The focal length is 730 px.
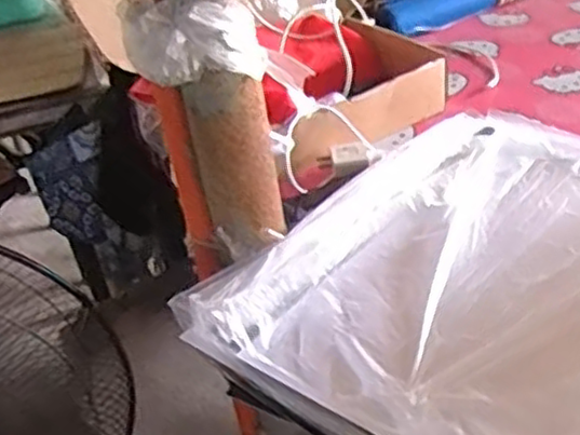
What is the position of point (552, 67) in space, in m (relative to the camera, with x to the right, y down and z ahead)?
(0.363, -0.209, 0.983)

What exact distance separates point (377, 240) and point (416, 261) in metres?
0.042

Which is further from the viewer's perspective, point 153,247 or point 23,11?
point 23,11

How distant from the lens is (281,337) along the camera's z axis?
533mm

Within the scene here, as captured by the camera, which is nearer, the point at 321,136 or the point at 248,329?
the point at 248,329

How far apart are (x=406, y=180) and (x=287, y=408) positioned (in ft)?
0.823

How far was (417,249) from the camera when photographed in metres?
0.594

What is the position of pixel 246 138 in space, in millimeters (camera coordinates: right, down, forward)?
(-30, -57, 551)

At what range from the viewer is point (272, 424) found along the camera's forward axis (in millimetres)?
730

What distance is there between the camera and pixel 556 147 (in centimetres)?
67.9

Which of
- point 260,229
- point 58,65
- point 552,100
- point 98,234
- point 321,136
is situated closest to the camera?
point 260,229

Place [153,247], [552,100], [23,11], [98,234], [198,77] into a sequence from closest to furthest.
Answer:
[198,77], [552,100], [153,247], [98,234], [23,11]

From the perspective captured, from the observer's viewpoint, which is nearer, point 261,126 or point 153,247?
point 261,126

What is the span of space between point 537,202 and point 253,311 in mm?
267

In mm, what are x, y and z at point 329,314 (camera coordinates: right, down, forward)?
(30, 73, 545)

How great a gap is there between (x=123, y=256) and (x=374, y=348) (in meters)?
0.658

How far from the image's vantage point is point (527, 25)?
1122mm

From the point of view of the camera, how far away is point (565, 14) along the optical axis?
114.1 centimetres

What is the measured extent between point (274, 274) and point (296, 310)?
3.1cm

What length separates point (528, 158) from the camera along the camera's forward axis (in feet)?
2.205

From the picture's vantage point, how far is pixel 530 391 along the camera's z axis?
445mm

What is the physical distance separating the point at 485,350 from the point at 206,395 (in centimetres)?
103.2

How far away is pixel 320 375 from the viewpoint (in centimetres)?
49.9
